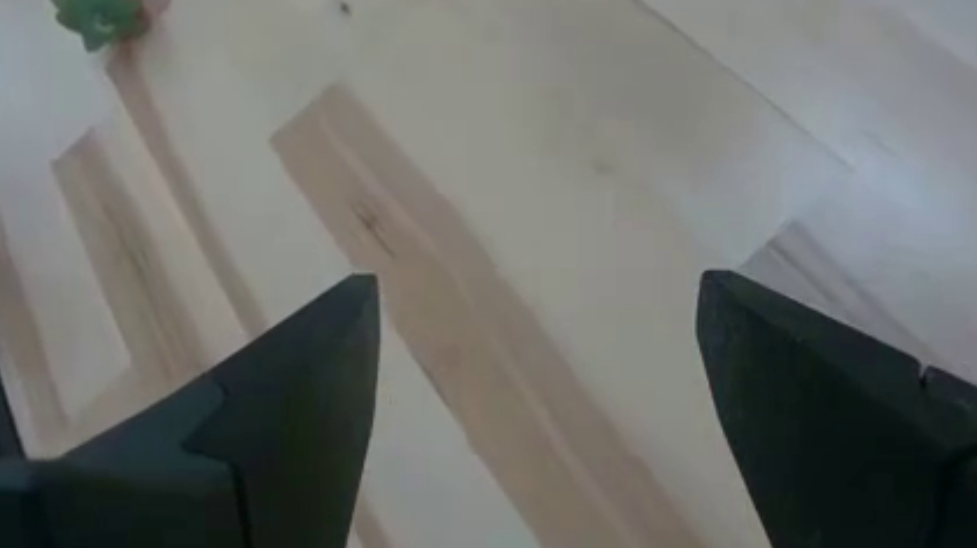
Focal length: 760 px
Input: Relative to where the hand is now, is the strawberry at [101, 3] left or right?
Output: left
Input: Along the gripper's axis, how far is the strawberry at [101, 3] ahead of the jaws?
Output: 0.234 m
